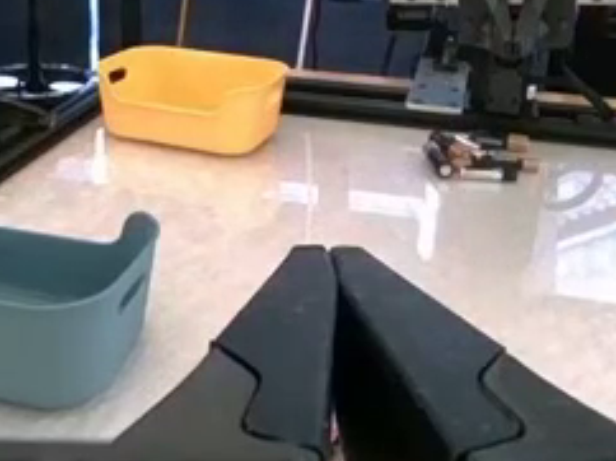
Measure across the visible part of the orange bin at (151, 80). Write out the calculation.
Actual size ~ 15.0 cm
Opposite edges: (100, 86), (278, 112)
Size in pixels = sqrt((278 - 100)**2 + (112 - 86)**2) = 180 px
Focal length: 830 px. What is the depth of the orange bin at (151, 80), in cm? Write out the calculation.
Distance from the camera = focal length * actual size / size in pixels = 830 * 15.0 / 180 = 69.2 cm
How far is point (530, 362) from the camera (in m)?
0.410
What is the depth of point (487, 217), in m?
0.569
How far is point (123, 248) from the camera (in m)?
0.416
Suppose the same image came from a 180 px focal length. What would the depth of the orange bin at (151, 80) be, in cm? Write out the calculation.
Distance from the camera = focal length * actual size / size in pixels = 180 * 15.0 / 180 = 15.0 cm
